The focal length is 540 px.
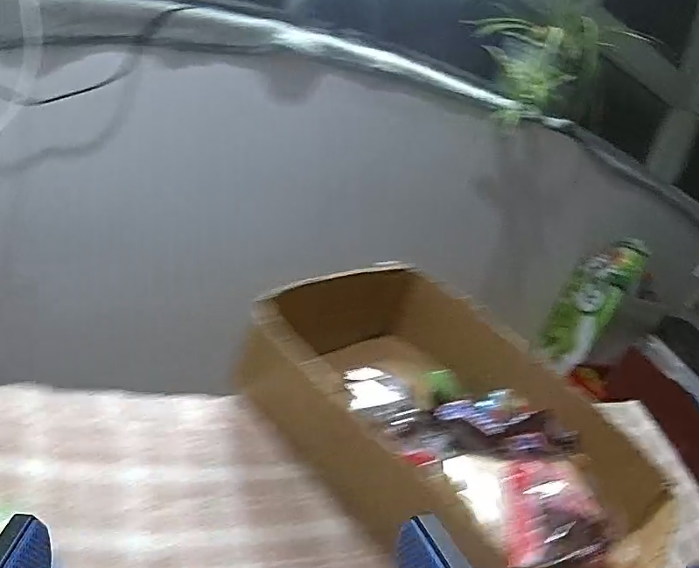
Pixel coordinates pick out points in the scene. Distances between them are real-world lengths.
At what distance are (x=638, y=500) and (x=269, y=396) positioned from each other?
256 millimetres

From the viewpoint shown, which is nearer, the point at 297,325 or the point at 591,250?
the point at 297,325

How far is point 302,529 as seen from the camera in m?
0.242

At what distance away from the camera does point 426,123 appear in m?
0.690

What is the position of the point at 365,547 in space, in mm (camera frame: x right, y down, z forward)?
(12, 129, 245)

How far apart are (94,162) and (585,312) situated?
32.43 inches

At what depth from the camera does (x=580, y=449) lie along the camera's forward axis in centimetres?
33.4

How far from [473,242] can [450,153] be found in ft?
0.521

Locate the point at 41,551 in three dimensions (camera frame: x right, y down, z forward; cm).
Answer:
(-6.3, 5.5, 8.8)

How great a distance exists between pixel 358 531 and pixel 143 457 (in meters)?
0.116

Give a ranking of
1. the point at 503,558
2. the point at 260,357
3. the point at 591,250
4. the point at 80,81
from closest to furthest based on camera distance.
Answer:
the point at 503,558 < the point at 260,357 < the point at 80,81 < the point at 591,250

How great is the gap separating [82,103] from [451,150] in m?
0.472

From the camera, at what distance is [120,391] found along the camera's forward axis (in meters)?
0.729

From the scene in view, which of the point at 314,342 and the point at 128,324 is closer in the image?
the point at 314,342

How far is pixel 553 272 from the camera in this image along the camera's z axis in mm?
925

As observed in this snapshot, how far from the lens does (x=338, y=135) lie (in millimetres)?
655

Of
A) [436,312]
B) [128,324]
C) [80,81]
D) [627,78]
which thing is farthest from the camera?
[627,78]

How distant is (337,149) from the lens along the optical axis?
0.665 m

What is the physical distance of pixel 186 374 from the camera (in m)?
0.756

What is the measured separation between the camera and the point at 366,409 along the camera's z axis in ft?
0.945

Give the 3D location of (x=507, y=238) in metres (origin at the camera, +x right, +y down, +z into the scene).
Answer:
(0.257, -0.079, 0.844)

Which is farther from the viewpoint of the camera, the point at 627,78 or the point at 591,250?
the point at 627,78

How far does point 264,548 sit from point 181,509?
43 mm
